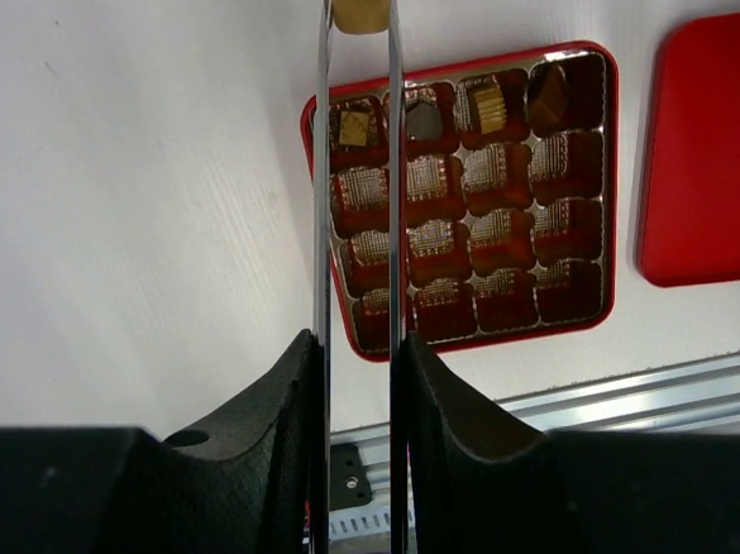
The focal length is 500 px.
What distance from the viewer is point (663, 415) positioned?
440 mm

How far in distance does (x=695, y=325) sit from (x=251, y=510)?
449 mm

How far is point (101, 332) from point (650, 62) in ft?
1.488

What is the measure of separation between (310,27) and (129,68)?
0.404 ft

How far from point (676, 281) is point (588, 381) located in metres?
0.109

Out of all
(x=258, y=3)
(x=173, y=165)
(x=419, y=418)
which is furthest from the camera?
(x=173, y=165)

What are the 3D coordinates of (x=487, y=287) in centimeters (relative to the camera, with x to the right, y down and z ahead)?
(8.3, 0.8, 35.0)

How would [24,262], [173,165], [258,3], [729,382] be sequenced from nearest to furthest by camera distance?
[258,3]
[173,165]
[24,262]
[729,382]

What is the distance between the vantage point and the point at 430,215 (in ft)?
1.105

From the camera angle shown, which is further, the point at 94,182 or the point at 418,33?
the point at 94,182

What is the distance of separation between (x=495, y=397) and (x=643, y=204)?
0.196 m

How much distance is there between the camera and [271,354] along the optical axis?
0.413m

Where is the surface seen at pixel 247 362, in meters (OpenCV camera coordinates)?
(-0.103, 0.072, 0.416)

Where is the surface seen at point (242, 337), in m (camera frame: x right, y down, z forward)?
(-0.105, 0.049, 0.407)

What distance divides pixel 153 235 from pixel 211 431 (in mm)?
332

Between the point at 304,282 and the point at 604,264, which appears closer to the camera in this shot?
the point at 604,264

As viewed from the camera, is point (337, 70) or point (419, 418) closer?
point (419, 418)

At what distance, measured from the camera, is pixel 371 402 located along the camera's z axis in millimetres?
433

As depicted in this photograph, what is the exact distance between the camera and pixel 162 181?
14.01 inches

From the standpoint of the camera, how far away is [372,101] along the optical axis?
31.1 centimetres

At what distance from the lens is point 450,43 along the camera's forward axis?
1.058 feet

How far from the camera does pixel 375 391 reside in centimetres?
42.8

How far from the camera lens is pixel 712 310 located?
399mm
